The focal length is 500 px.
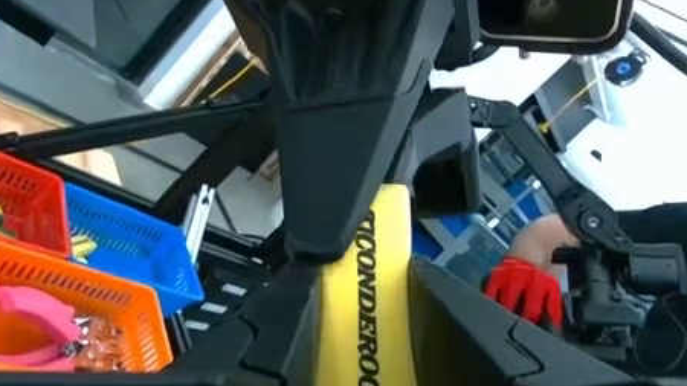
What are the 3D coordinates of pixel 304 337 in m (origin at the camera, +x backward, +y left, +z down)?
(-0.077, 0.006, 0.023)

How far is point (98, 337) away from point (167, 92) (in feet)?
10.439

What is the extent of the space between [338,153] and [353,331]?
0.136 feet

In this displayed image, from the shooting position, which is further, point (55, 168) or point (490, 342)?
point (55, 168)

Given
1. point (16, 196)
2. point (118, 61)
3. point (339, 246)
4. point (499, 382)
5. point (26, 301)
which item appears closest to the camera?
point (499, 382)

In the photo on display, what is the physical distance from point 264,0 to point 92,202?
1.451 feet

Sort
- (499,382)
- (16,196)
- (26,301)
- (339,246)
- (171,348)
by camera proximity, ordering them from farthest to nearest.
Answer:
(171,348)
(16,196)
(26,301)
(339,246)
(499,382)

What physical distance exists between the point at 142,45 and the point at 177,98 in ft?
1.682

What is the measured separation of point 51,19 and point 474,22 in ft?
2.657

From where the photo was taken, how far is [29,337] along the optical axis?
0.365m

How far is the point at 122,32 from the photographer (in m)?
3.319

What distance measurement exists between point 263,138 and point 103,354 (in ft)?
0.985

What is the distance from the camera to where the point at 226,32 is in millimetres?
3291

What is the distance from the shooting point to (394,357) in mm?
95

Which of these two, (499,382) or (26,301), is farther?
(26,301)

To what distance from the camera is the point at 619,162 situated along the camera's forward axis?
12.409 ft

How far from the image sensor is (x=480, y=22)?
0.569 ft

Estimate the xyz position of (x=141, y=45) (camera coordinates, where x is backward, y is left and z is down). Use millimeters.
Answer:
(-3430, 1449, -1060)

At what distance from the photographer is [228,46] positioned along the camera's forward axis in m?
3.343

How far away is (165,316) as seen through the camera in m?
0.510

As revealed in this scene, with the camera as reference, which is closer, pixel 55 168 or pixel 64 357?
pixel 64 357

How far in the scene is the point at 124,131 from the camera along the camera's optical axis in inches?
19.83

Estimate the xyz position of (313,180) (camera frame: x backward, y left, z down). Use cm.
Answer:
(-11.3, 0.7, -0.3)
